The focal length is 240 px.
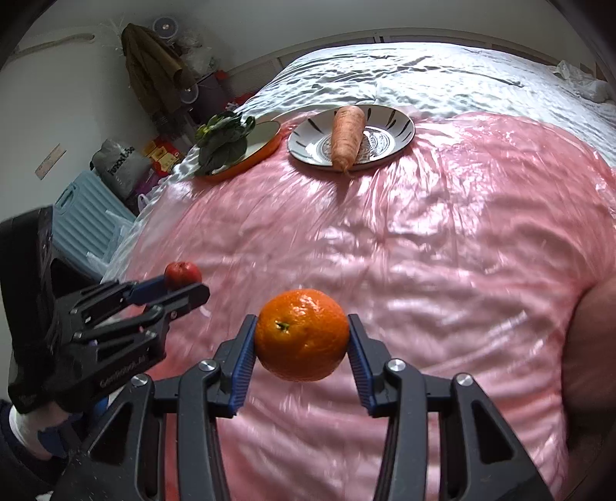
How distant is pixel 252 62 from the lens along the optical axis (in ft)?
4.618

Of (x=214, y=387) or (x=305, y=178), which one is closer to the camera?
(x=214, y=387)

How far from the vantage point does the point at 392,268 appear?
18.1 centimetres

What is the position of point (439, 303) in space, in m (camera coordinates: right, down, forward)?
(0.101, 0.033, 0.151)

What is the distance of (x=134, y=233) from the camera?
1.330ft

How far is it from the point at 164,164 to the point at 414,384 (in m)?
1.830

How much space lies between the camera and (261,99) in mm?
606

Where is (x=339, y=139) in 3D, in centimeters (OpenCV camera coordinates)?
(4.5, -14.1, 25.4)

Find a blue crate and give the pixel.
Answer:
(89, 223)

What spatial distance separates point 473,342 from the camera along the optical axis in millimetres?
126

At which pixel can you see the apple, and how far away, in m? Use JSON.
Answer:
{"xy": [183, 273], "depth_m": 0.167}

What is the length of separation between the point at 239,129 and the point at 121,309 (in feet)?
1.091

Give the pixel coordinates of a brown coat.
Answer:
[150,65]

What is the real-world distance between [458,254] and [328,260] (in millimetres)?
113

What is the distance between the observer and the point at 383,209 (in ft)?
0.707

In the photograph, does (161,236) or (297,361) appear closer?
(297,361)

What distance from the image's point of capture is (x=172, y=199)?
32.1 centimetres

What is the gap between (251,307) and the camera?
0.687 ft

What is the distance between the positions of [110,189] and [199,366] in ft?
5.052

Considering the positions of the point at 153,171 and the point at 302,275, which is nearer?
the point at 302,275
